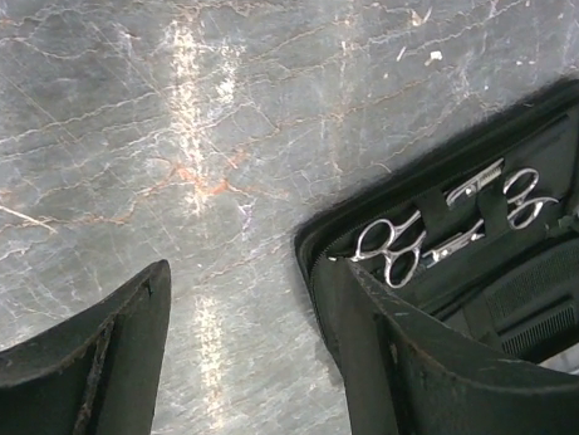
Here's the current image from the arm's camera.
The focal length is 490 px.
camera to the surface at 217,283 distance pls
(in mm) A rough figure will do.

272 millimeters

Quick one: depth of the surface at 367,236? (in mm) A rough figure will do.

285 millimeters

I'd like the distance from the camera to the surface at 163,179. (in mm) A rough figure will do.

227 millimeters

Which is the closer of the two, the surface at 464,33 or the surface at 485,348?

the surface at 485,348

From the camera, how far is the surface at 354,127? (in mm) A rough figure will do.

263 millimeters

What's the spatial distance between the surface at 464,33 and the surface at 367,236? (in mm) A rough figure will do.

121 millimeters

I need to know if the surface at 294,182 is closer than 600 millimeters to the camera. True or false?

true

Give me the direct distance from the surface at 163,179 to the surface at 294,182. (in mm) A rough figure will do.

71 millimeters

